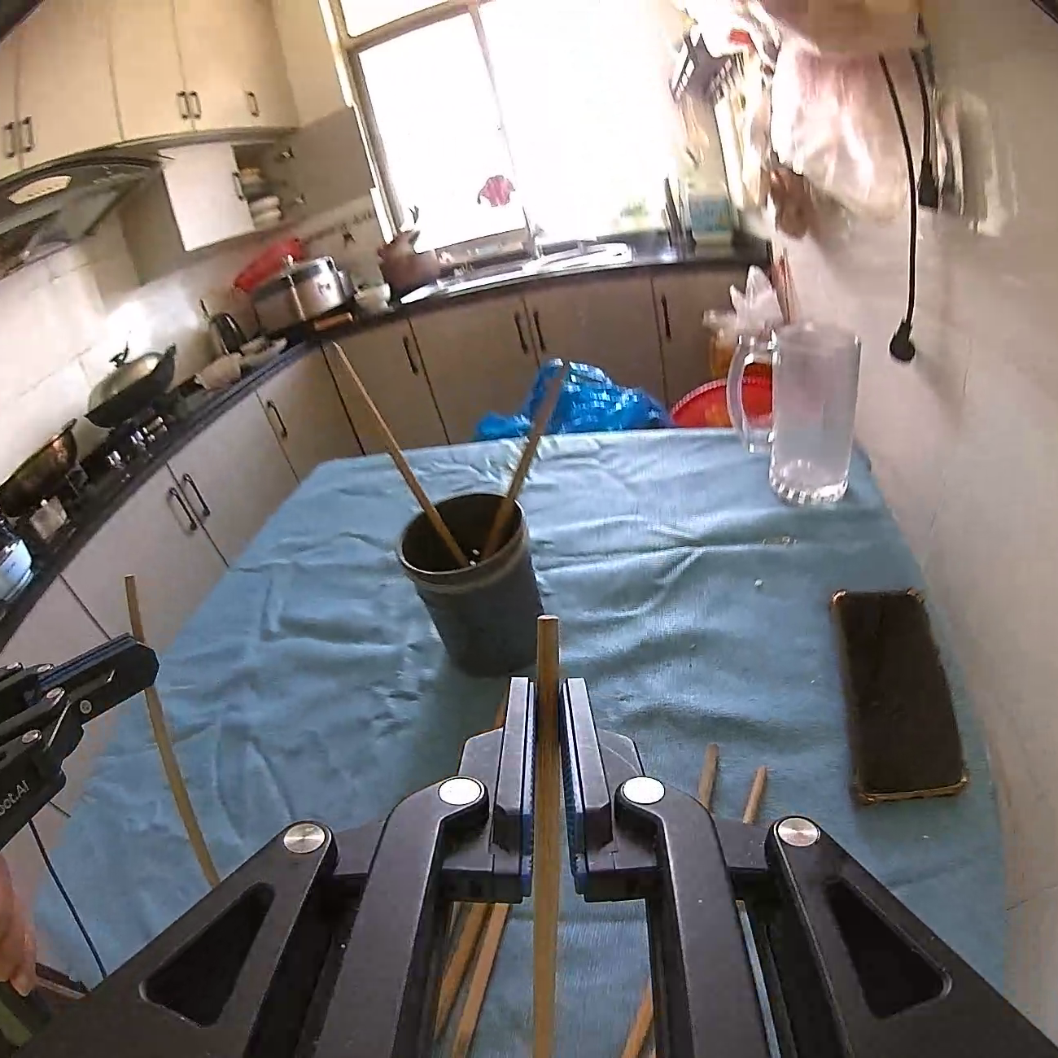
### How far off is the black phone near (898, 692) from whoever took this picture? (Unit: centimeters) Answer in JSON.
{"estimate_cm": 24.7}

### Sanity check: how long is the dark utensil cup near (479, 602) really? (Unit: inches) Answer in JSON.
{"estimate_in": 4.9}

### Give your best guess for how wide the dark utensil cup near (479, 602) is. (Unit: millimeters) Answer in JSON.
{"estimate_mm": 72}

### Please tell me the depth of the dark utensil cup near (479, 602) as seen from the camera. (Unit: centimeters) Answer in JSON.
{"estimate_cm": 29.2}

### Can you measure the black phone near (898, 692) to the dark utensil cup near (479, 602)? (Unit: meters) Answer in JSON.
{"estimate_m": 0.271}

